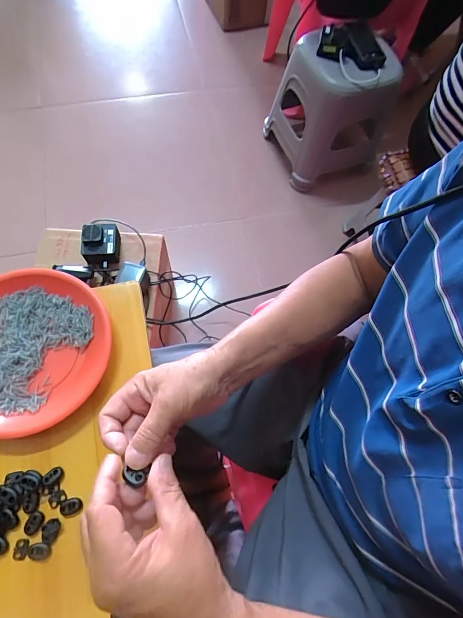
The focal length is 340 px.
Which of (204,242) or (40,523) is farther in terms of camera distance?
(204,242)

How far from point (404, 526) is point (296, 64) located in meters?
1.146

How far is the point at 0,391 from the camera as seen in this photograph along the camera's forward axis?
392 millimetres

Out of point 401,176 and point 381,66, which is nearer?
point 401,176

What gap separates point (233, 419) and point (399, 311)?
10.28 inches

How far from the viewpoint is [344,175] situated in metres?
1.146

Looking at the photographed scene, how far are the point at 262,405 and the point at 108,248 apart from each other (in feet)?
1.591

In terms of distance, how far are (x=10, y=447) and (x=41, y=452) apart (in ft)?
0.118

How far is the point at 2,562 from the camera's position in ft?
1.119

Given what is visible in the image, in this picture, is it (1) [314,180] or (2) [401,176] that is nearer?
(2) [401,176]

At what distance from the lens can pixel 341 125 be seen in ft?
3.202

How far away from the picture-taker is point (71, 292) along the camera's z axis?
0.429 meters

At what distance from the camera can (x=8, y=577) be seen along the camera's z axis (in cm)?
33.7

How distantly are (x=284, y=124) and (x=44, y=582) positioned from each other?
51.75 inches

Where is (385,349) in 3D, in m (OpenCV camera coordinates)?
(0.150, 0.039, 0.333)

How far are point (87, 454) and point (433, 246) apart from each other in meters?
0.409

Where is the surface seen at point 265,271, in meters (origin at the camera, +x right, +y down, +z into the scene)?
(0.116, -0.126, 1.149)

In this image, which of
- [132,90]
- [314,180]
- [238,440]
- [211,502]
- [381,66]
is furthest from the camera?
[132,90]

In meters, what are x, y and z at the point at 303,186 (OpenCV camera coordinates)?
(0.238, -0.407, 1.135)

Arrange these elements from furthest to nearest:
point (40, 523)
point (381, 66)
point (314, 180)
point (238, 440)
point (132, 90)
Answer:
point (132, 90)
point (314, 180)
point (381, 66)
point (238, 440)
point (40, 523)

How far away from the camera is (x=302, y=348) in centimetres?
39.5

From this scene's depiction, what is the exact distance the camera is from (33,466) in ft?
1.227

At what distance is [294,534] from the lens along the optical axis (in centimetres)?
45.2
